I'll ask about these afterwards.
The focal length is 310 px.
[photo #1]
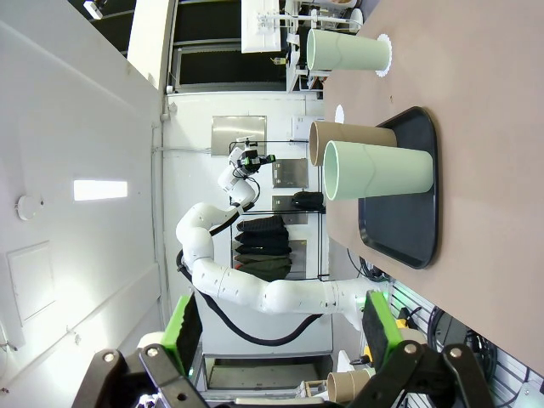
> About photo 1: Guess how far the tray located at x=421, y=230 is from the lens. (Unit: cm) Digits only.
46.3
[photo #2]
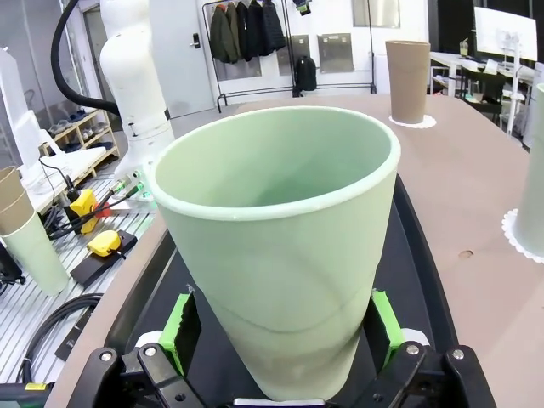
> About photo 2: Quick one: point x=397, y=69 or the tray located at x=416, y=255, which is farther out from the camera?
point x=397, y=69
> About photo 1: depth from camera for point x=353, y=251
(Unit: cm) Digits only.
83.0
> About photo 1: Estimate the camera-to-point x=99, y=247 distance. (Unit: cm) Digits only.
264.5
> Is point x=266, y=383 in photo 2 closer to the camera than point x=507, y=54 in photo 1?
Yes.
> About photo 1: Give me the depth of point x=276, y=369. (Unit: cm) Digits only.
477.6
